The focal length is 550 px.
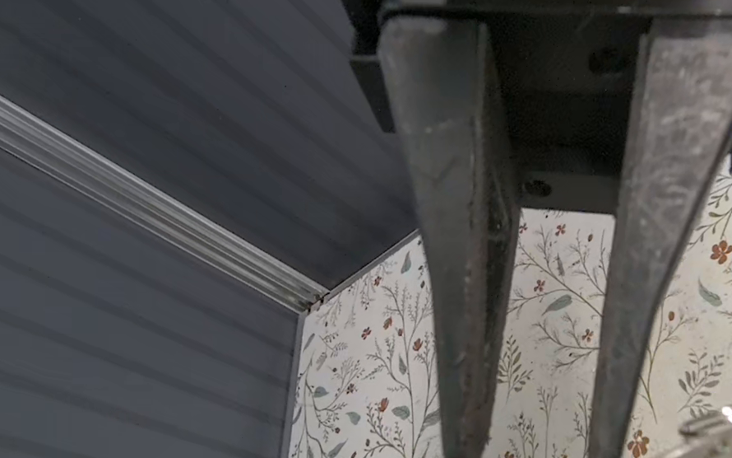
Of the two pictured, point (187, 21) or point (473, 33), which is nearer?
point (473, 33)

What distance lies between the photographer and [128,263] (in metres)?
0.793

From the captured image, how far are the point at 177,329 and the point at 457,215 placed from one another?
2.414 ft

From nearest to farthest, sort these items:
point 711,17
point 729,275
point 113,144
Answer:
point 711,17, point 729,275, point 113,144

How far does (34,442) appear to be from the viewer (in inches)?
24.37

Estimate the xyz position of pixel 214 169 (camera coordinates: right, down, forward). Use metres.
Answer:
(-0.179, -0.065, 0.807)

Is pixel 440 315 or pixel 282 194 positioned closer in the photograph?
pixel 440 315

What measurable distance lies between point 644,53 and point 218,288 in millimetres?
816

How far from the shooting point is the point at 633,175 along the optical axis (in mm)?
91

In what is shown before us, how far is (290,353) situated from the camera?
88.8 centimetres

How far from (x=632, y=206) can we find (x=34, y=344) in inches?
27.45

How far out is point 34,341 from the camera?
673 mm

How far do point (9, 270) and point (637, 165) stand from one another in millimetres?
730

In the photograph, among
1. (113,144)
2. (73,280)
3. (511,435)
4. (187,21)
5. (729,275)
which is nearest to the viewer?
(729,275)

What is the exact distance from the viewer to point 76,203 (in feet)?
2.597

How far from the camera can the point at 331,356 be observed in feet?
2.539

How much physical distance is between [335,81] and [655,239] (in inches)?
25.22

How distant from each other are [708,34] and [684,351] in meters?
0.368

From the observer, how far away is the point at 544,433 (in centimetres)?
44.8

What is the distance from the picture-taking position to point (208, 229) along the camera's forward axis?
2.844 ft

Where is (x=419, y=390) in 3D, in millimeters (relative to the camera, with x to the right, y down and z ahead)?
(61, 167, 602)

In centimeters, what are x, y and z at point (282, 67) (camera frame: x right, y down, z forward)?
(-8.1, -16.5, 70.1)

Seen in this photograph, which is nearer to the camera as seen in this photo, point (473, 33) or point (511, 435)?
point (473, 33)
